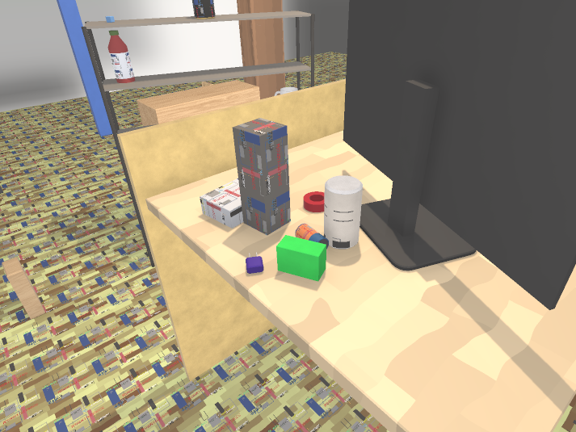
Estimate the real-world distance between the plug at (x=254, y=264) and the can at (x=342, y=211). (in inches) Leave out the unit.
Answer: 6.9
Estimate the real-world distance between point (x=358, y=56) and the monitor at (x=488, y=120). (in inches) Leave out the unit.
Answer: 15.2
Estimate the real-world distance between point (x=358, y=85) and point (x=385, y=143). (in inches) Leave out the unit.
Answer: 6.2
